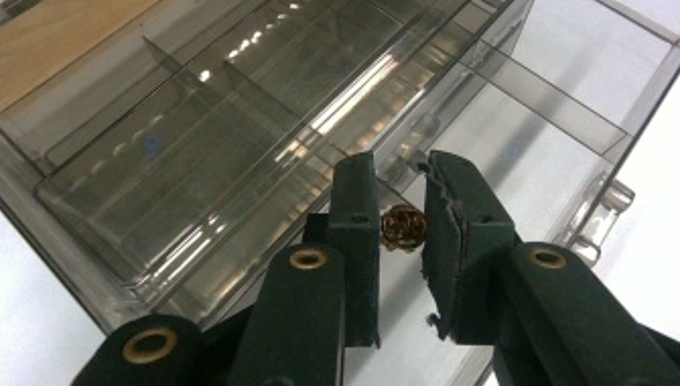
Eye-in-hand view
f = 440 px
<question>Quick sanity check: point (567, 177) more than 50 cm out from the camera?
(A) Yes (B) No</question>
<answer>B</answer>
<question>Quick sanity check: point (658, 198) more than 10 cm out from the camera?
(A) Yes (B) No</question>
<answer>A</answer>
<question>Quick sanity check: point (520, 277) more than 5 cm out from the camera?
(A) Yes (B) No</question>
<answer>A</answer>
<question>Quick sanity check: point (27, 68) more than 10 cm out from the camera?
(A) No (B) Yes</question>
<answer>B</answer>
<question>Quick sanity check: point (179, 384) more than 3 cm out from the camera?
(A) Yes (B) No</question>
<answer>A</answer>
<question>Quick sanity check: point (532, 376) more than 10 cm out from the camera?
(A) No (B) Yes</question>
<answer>A</answer>
